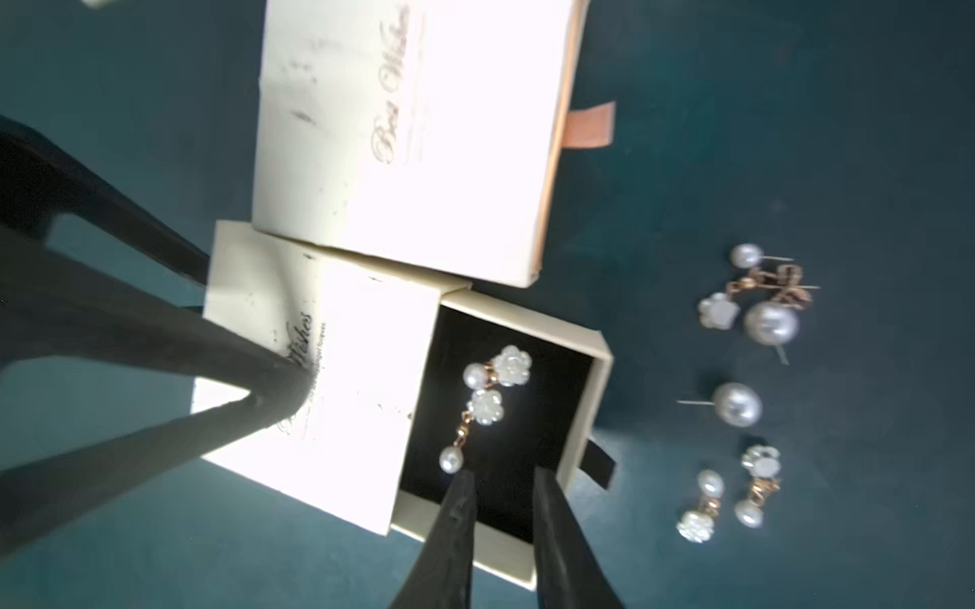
To reach the box located at <414, 96>, the hand has to go left.
I can touch the pearl earring located at <695, 525> with my fingertips by moving 3.0 inches right, 1.5 inches down and 0.7 inches forward.
The box located at <414, 96> is at a depth of 3.8 inches.
In the gripper frame, the vertical correction needed to align with the box located at <414, 96> is 3.7 inches up.
